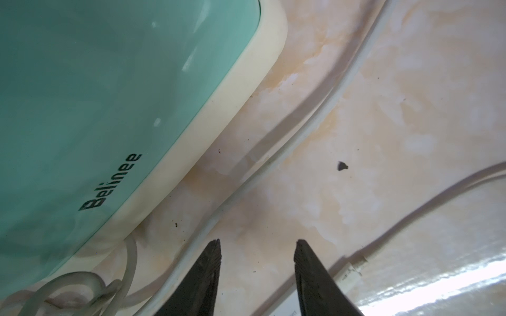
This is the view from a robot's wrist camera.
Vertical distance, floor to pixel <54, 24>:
4.0 inches
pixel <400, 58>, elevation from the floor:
0.0 inches
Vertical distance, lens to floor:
5.2 inches
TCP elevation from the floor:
1.5 inches
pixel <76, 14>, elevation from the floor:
3.9 inches
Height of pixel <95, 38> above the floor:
3.7 inches
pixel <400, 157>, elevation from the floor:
0.0 inches
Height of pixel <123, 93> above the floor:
3.1 inches
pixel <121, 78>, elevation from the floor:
3.2 inches
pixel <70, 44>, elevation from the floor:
3.8 inches
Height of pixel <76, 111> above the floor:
3.4 inches
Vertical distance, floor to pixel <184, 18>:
3.0 inches
